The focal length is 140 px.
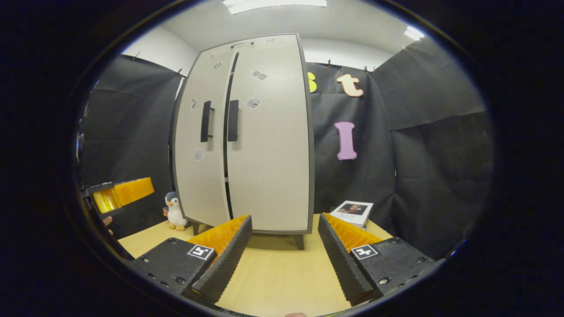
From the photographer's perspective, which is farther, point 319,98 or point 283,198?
point 319,98

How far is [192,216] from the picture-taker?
0.428 m

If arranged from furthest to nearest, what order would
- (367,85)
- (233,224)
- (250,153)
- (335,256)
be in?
(367,85) > (250,153) > (233,224) > (335,256)

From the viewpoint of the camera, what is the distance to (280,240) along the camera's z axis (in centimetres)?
51.3

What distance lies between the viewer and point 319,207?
0.923 meters

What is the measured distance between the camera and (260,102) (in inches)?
15.36

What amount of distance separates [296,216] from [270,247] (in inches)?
8.56

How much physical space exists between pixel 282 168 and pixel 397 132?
935 mm

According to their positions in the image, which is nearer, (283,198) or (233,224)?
(233,224)

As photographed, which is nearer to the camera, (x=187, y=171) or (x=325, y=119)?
(x=187, y=171)

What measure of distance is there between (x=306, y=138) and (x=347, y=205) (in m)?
0.484

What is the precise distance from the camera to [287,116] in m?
0.395

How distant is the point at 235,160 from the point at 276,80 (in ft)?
1.053

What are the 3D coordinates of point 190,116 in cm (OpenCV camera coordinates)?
(-34.0, -19.1, 40.8)

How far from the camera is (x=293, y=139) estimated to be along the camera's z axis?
15.72 inches

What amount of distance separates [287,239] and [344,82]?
1.247m

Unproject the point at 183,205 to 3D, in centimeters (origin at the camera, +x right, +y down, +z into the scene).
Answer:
(-39.6, 19.9, 43.5)

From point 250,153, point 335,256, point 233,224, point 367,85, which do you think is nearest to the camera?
point 335,256

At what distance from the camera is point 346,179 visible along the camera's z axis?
2.910 feet

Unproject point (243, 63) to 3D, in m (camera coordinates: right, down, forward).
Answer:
(-0.149, -0.420, 0.386)

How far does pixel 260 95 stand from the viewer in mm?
389

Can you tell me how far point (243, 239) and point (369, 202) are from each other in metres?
1.035

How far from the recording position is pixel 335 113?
0.878 metres
